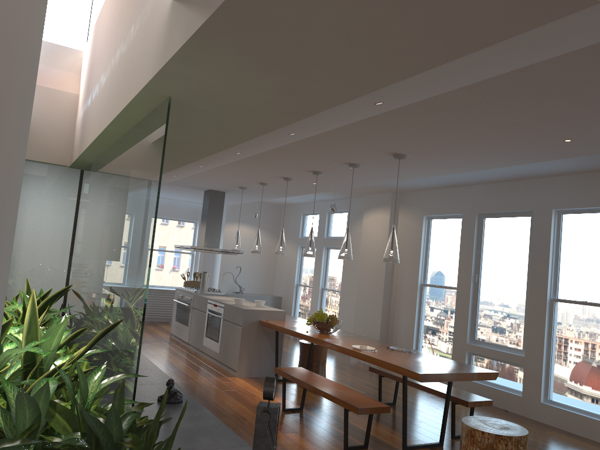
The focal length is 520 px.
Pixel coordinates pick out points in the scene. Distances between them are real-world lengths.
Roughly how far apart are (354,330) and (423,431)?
3.65 meters

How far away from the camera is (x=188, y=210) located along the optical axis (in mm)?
11081

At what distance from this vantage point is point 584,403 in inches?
210

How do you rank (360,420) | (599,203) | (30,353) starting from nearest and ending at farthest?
(30,353) → (360,420) → (599,203)

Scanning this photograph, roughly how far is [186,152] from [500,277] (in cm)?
421

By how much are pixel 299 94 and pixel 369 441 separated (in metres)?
3.16

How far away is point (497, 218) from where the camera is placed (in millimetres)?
6566

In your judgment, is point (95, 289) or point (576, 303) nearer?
point (95, 289)

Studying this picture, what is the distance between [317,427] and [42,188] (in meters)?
3.87

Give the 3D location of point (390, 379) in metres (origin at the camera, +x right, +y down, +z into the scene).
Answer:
(1.24, 2.12, 7.10)

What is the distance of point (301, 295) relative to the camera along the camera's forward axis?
10.5 m

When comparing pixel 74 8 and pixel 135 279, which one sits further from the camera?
pixel 74 8

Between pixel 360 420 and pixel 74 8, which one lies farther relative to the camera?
pixel 74 8

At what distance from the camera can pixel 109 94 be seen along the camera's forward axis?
3.73 m

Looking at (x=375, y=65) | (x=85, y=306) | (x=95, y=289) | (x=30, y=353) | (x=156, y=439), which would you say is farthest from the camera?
(x=85, y=306)

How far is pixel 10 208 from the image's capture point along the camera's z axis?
181 centimetres

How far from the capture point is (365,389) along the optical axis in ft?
20.9

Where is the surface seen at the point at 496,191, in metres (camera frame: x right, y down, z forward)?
(2.47, -0.42, 6.53)

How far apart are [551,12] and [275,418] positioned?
1.83m

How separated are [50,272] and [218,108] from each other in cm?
381

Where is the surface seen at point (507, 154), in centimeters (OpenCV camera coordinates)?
(175, -59, 438)

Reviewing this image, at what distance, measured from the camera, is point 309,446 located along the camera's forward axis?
4.16 m

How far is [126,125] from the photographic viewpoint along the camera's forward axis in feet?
11.7
